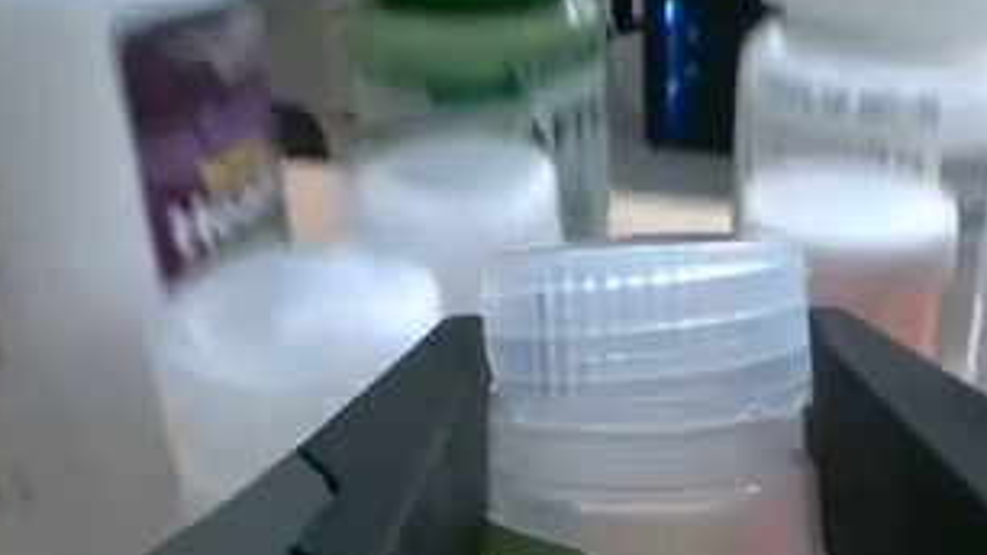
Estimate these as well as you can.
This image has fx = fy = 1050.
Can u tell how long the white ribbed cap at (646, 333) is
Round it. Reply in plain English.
Best guess, 3 cm.
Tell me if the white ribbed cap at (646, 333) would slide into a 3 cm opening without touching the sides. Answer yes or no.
Yes
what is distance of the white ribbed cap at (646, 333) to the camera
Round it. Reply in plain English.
The white ribbed cap at (646, 333) sits about 9 cm away.
